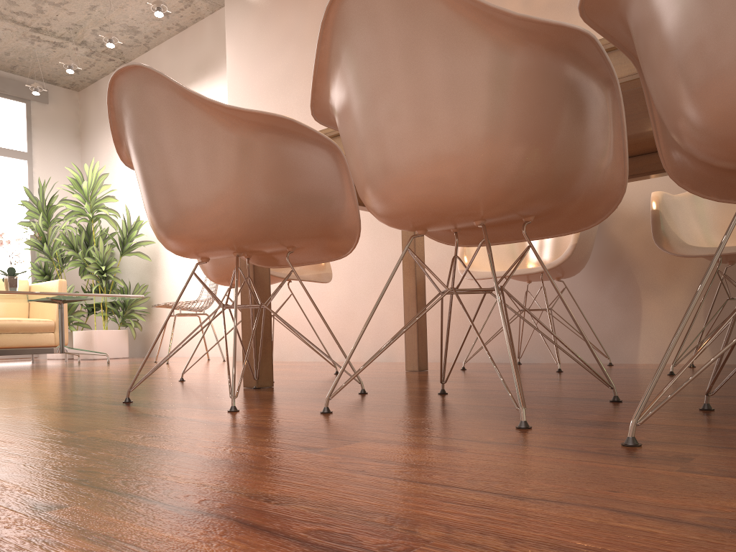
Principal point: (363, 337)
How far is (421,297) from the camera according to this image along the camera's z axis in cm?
293

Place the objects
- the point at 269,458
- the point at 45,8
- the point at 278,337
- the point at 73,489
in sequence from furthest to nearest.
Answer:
1. the point at 45,8
2. the point at 278,337
3. the point at 269,458
4. the point at 73,489

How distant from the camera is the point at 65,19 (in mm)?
6306

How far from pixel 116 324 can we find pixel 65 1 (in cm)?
343

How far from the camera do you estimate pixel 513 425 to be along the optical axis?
1157 mm

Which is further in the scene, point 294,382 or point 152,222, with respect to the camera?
point 294,382

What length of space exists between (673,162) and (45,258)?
7.06m

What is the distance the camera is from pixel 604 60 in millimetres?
1240

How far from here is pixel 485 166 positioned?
1214mm

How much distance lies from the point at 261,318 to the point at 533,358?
1720mm

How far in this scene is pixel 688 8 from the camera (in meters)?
0.87

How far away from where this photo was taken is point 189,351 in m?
6.66

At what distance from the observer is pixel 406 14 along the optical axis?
1183mm

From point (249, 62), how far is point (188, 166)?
3.66 m

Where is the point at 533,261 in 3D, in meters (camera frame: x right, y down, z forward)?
(0.86, -0.38, 3.18)

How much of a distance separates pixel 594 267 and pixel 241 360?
9.31 feet

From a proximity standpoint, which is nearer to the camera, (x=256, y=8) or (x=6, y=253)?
(x=256, y=8)

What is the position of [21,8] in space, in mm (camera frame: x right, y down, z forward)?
(-3278, -3151, 6082)

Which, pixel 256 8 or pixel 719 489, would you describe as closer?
pixel 719 489

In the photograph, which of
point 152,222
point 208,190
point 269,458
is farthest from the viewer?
point 152,222

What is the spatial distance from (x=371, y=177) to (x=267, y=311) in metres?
0.98

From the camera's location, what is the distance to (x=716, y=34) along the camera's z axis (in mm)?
847

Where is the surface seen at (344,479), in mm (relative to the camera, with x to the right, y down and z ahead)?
(-23, 171, 764)
